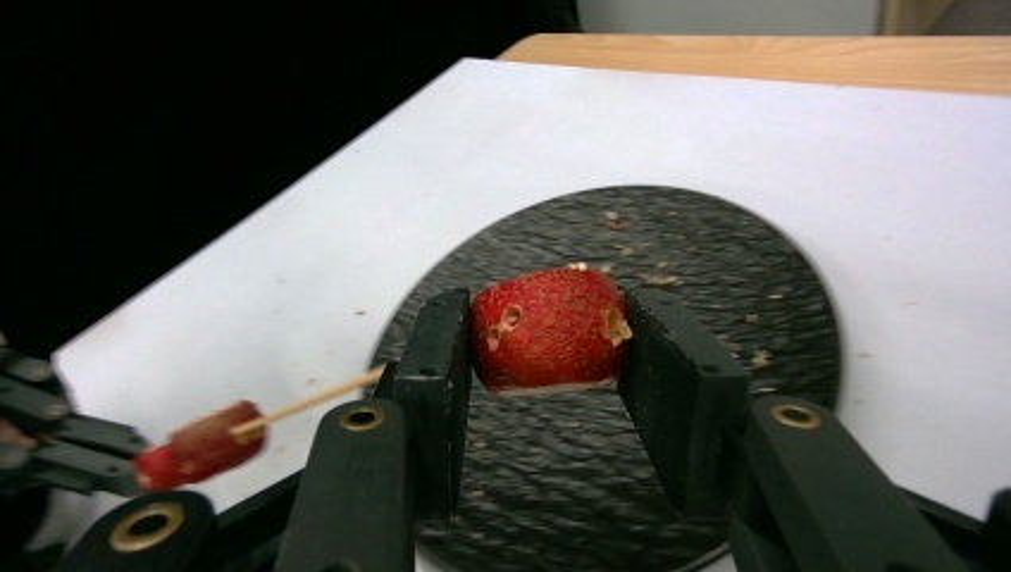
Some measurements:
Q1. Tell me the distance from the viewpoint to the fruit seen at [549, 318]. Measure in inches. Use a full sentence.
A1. Seen from the camera, the fruit seen at [549, 318] lies at a depth of 3.6 inches.

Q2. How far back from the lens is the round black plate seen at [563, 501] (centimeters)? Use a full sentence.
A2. From where the picture was taken, the round black plate seen at [563, 501] is about 18.9 centimeters away.

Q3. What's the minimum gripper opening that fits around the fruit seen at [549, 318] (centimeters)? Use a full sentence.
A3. The real-world width of the fruit seen at [549, 318] is close to 2.7 centimeters.

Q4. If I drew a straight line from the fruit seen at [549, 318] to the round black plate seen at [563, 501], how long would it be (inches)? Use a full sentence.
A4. The distance from the fruit seen at [549, 318] to the round black plate seen at [563, 501] is 4.8 inches.

